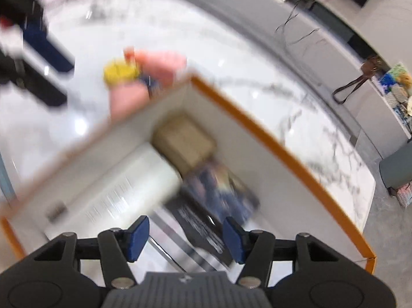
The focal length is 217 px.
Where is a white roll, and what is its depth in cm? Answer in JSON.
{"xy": [130, 188], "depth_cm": 21.8}
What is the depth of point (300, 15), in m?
1.10
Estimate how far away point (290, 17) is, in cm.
114.5
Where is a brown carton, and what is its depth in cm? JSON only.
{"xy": [183, 142], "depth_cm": 21.9}
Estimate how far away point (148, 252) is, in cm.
21.3
